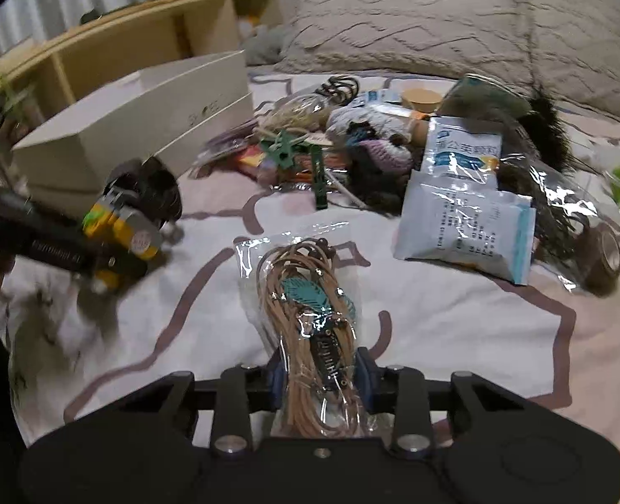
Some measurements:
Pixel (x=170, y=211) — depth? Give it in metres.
0.235 m.
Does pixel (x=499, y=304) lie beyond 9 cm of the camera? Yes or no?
Yes.
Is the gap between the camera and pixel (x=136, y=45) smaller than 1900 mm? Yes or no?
Yes.
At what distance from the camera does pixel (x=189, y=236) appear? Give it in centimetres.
25.7 cm.
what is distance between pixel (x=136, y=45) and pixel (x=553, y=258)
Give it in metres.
1.250 m.
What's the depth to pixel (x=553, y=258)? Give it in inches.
6.8 in.
